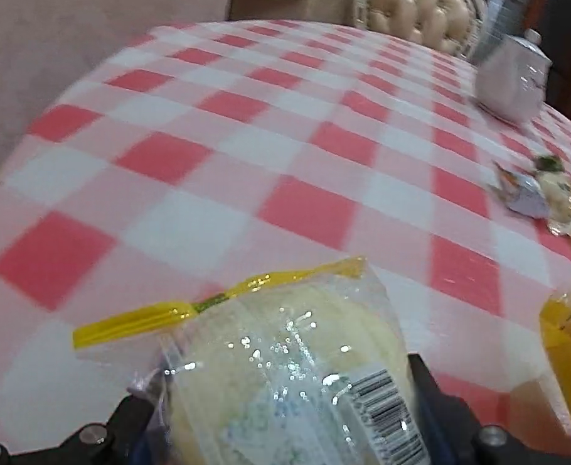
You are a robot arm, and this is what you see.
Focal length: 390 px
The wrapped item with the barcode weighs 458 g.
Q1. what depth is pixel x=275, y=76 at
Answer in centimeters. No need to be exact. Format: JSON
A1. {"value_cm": 43}

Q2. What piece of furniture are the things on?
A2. Table

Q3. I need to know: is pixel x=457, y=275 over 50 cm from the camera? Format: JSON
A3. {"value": false}

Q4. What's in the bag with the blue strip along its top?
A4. The strip is yellow; something pale and round.

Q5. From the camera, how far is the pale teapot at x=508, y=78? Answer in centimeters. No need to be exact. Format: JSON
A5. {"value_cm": 49}

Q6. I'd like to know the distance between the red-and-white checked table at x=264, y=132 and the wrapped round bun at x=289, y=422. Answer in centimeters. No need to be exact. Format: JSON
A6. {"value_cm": 27}

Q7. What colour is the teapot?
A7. Pale grey or silver

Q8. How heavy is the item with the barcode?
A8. The item with the barcode weighs 458 g.

